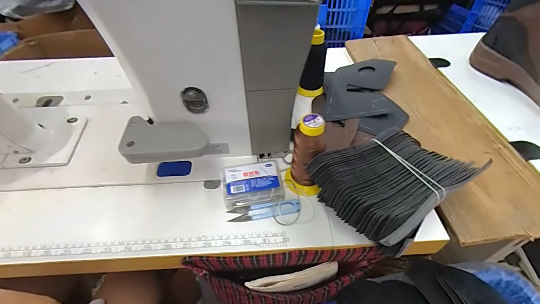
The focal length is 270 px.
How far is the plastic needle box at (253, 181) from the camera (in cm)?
39.5
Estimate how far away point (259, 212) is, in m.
0.376
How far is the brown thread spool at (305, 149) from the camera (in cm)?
37.3
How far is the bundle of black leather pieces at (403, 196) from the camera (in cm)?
34.0
